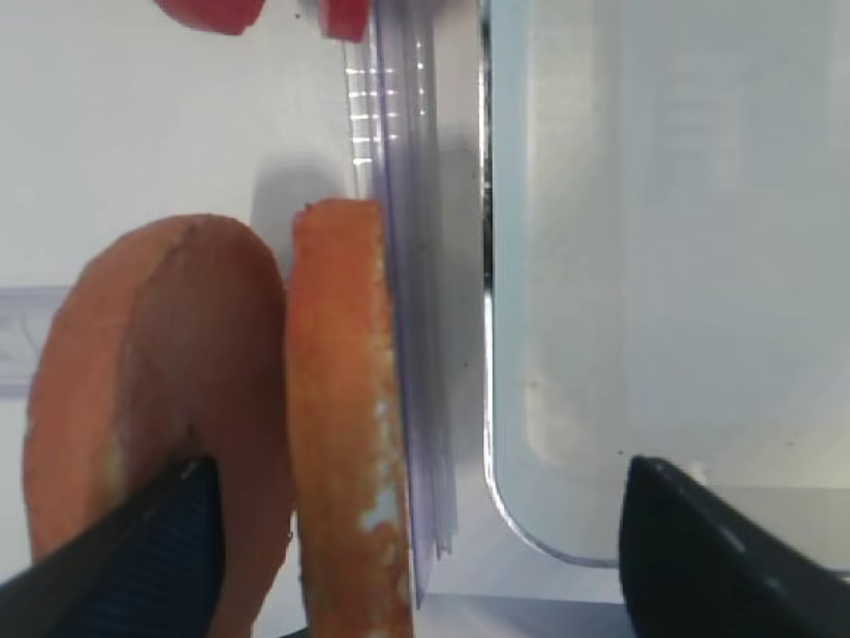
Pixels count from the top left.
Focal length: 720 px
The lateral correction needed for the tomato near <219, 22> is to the left.
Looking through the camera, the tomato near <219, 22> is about 12.7 cm away.
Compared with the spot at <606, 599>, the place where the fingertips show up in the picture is higher.
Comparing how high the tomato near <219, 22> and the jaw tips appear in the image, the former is higher.
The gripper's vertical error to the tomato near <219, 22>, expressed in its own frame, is 7.2 cm up.
